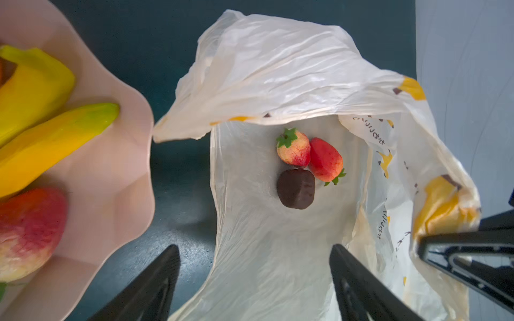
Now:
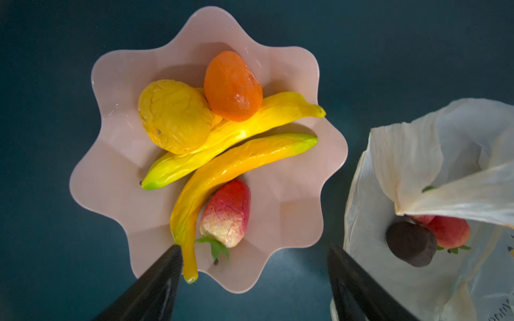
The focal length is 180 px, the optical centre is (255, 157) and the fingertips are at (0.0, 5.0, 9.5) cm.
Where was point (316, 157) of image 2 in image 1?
[129, 127]
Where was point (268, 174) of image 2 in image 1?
[91, 166]
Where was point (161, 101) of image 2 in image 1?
out of view
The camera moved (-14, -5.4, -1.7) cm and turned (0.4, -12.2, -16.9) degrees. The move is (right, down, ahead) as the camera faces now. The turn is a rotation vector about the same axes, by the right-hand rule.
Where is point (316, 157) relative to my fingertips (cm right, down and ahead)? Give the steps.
Match in image 1: (129, 127)
Lens distortion: small
Corrected for the turn = (129, 127) rotated by (-0.4, 12.2, 16.9) degrees = (191, 105)
Parallax in x = 191 - 316 = -125 px
Pixels from centre = 191 - 255 = -64 px
Depth = (focal length * move right - pixels from centre * move ahead) / parallax = (180 * (-14) - (-64) * (-1.7)) / (-125) = (-2520 - 108.8) / (-125) = -2628.8 / (-125) = 21.0 cm
Right of the camera = (x - centre x) * depth / focal length = (316 - 255) * 21.0 / 180 = 7.1 cm
Down from the camera = (y - centre y) * depth / focal length = (157 - 157) * 21.0 / 180 = 0.0 cm
From the fingertips = (right, down, depth) - fingertips = (7.1, 0.0, 21.0) - (0.0, 5.0, 9.5) = (7.1, -5.0, 11.5) cm
Between the fingers? no
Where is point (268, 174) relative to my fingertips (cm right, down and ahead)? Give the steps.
Match in image 1: (91, 166)
Lens distortion: small
Corrected for the turn = (91, 166) rotated by (-0.4, 12.2, 16.9) degrees = (154, 130)
Parallax in x = 154 - 268 = -114 px
Pixels from centre = 154 - 255 = -101 px
Depth = (focal length * move right - pixels from centre * move ahead) / parallax = (180 * (-14) - (-101) * (-1.7)) / (-114) = (-2520 - 171.7) / (-114) = -2691.7 / (-114) = 23.6 cm
Right of the camera = (x - centre x) * depth / focal length = (268 - 255) * 23.6 / 180 = 1.7 cm
Down from the camera = (y - centre y) * depth / focal length = (174 - 157) * 23.6 / 180 = 2.2 cm
From the fingertips = (right, down, depth) - fingertips = (1.7, 2.2, 23.6) - (0.0, 5.0, 9.5) = (1.7, -2.8, 14.1) cm
Between the fingers? no
